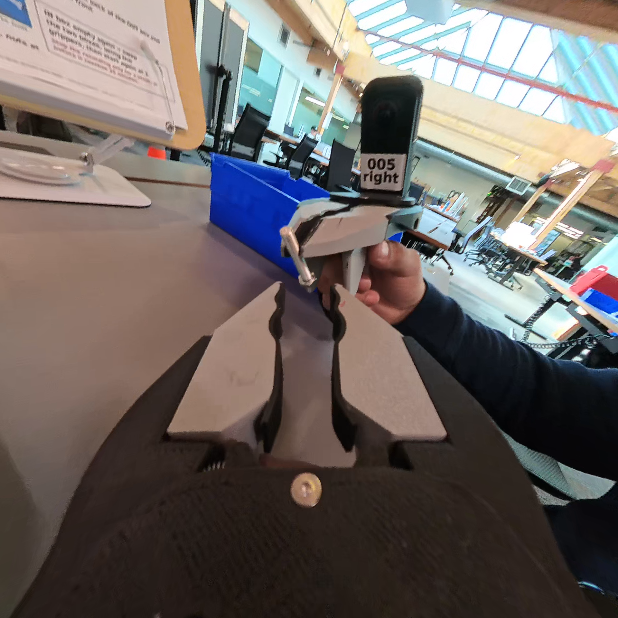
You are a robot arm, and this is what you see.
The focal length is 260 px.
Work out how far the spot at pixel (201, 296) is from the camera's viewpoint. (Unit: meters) ~0.275 meters
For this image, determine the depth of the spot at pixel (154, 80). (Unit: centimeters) ~32.4 centimeters
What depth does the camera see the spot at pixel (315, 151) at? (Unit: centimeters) ~496.2 centimeters
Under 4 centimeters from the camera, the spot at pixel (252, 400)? No
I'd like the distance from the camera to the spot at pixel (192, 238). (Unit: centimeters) ~37.5 centimeters
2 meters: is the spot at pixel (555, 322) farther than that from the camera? Yes
